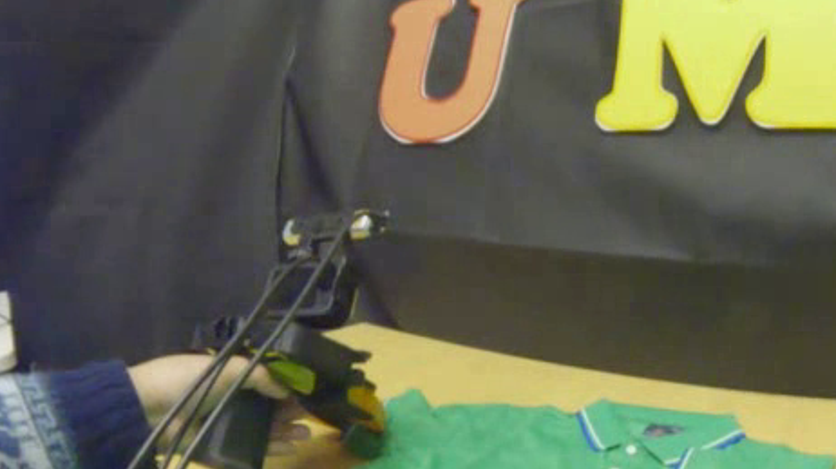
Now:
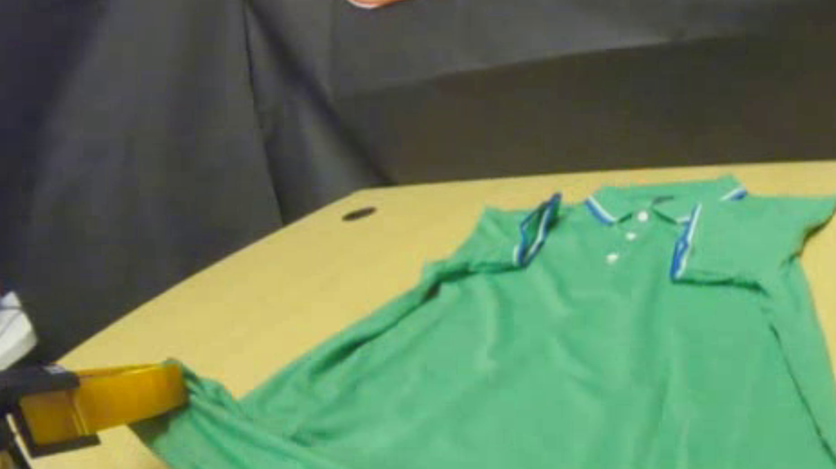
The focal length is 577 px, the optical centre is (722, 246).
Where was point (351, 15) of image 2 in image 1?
[385, 144]
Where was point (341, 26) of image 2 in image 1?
[372, 152]
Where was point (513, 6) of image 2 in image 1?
[542, 182]
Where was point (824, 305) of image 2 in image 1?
out of view
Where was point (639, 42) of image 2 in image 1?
[662, 249]
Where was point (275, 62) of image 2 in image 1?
[306, 168]
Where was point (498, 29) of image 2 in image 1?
[524, 203]
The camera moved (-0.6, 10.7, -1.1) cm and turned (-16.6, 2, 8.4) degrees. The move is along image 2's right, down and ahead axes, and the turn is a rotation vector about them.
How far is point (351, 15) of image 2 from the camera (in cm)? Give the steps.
Match in image 1: (385, 144)
Lens distortion: too large to triangulate
Depth ≈ 74.6 cm
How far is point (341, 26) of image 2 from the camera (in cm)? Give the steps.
Match in image 1: (372, 152)
Lens distortion: too large to triangulate
Depth ≈ 75.6 cm
